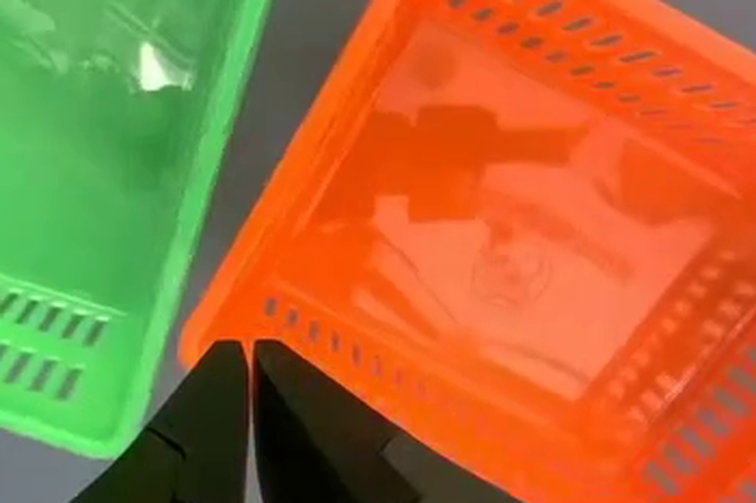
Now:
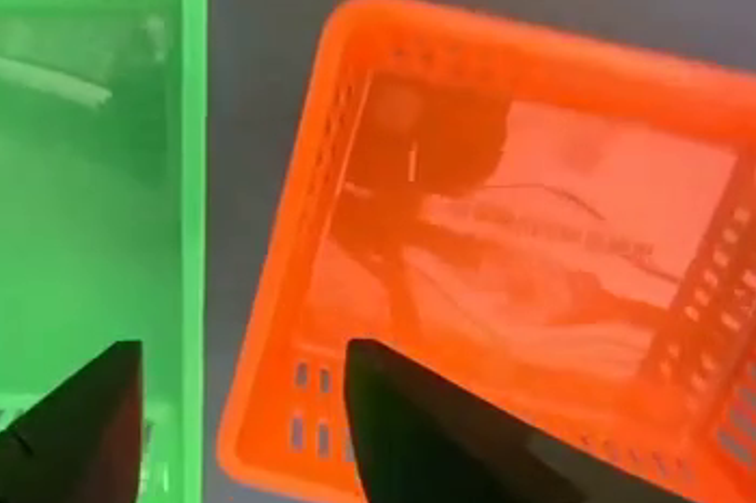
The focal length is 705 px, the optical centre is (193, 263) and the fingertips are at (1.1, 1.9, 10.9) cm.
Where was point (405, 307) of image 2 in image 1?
[383, 276]
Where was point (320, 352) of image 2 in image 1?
[293, 294]
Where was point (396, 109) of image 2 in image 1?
[435, 67]
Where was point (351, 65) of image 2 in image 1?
out of view
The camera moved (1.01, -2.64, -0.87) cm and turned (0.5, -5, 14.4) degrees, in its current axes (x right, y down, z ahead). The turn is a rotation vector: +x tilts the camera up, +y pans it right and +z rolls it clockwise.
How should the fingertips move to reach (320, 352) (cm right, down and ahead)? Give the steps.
In image 1: (293, 294)
Lens distortion: small
Without the rotation = (293, 294) rotated by (-0.5, 5, -14.4) degrees = (362, 267)
Parallax in y = 267 − 352 = -85 px
Pixels from centre = 267 − 263 = 4 px
Depth = (focal length × move down − pixels from centre × move ahead) / parallax = (705 × (-2.64) − 4 × (-0.87)) / (-85) = (-1861.2 − (-3.48)) / (-85) = -1857.72 / (-85) = 21.9 cm
Right of the camera = (x − centre x) × depth / focal length = (320 − 193) × 21.9 / 705 = 3.9 cm
Down from the camera = (y − centre y) × depth / focal length = (352 − 263) × 21.9 / 705 = 2.8 cm
From the fingertips = (right, down, depth) − fingertips = (3.9, 2.8, 21.9) − (1.1, 1.9, 10.9) = (2.8, 0.9, 11.0) cm
Would closing now pinch that exact spot? no
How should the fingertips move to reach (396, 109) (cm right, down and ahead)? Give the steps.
In image 1: (435, 67)
Lens distortion: small
Without the rotation = (435, 67) rotated by (-0.5, 5, -14.4) degrees = (446, 4)
Parallax in y = 4 − 109 = -105 px
Pixels from centre = 4 − 263 = -259 px
Depth = (focal length × move down − pixels from centre × move ahead) / parallax = (705 × (-2.64) − (-259) × (-0.87)) / (-105) = (-1861.2 − 225.33) / (-105) = -2086.53 / (-105) = 19.9 cm
Right of the camera = (x − centre x) × depth / focal length = (396 − 193) × 19.9 / 705 = 5.7 cm
Down from the camera = (y − centre y) × depth / focal length = (109 − 263) × 19.9 / 705 = -4.3 cm
From the fingertips = (right, down, depth) − fingertips = (5.7, -4.3, 19.9) − (1.1, 1.9, 10.9) = (4.6, -6.2, 9.0) cm
Would closing now pinch that exact spot? no
